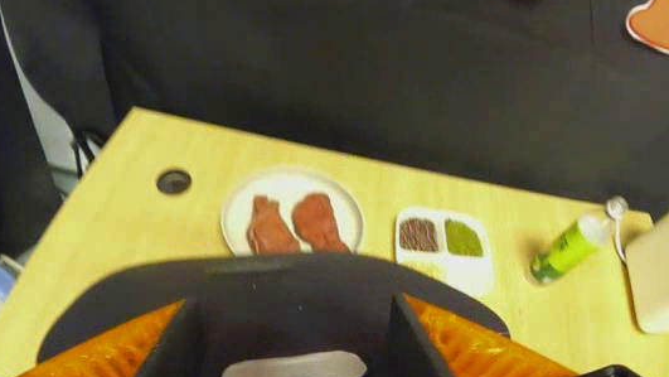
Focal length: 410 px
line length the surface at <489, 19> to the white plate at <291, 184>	0.397 m.
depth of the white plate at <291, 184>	0.619 m.
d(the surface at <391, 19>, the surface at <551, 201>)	0.503 m.
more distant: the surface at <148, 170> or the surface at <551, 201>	The surface at <551, 201>.
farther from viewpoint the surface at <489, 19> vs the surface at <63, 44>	The surface at <63, 44>.
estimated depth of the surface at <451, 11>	0.460 m.
